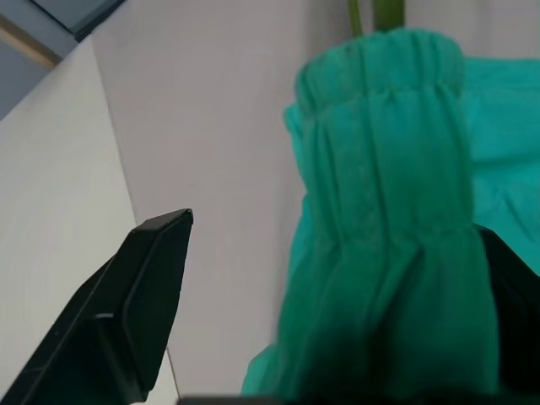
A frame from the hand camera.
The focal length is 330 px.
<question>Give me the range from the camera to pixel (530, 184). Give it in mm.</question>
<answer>160 mm or so.</answer>
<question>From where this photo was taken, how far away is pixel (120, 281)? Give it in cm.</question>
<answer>I'd say 6.5 cm.</answer>
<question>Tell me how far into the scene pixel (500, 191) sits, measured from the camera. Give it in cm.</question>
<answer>Close to 16.4 cm.</answer>
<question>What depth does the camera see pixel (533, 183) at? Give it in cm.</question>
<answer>It's roughly 15.9 cm from the lens.</answer>
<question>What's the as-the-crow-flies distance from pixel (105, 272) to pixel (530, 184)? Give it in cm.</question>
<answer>Roughly 18.8 cm in a straight line.</answer>
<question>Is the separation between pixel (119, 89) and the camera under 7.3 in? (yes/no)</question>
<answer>no</answer>
